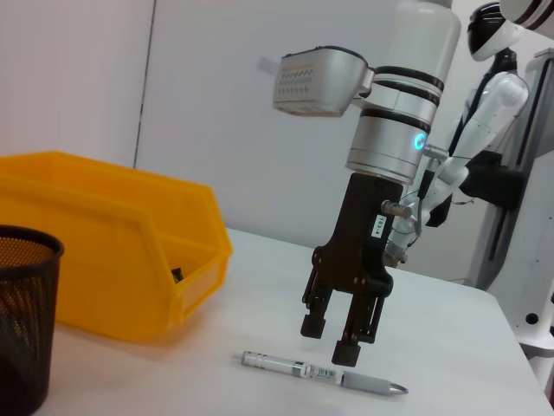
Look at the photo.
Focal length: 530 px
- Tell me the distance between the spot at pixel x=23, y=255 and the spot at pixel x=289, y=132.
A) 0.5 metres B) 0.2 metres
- A)
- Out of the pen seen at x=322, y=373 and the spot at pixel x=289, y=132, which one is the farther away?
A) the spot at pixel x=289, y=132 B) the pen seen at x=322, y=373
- A)
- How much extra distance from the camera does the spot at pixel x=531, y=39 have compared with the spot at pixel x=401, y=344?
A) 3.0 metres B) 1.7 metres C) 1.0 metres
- B)
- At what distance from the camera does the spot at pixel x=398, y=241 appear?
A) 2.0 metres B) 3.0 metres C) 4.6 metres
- A)
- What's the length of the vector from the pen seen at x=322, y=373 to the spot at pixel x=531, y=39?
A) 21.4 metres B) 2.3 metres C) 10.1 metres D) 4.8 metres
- B)
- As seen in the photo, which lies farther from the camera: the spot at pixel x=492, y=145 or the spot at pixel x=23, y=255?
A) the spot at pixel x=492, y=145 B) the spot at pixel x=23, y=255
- A)
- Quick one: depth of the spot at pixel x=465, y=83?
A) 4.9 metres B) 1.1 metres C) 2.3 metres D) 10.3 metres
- C)
